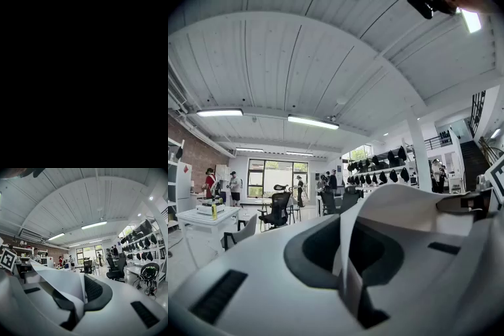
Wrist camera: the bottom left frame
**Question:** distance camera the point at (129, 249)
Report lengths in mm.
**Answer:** Estimated at 1811 mm.

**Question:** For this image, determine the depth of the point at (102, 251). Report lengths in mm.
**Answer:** 4810 mm.

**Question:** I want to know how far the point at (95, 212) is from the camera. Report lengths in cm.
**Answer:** That's 166.8 cm.

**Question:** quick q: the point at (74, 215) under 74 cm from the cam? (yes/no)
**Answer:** No.

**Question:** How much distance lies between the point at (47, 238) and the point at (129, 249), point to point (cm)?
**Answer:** Straight line: 507.4 cm.

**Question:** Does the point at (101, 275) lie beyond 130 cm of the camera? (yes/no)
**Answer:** Yes.

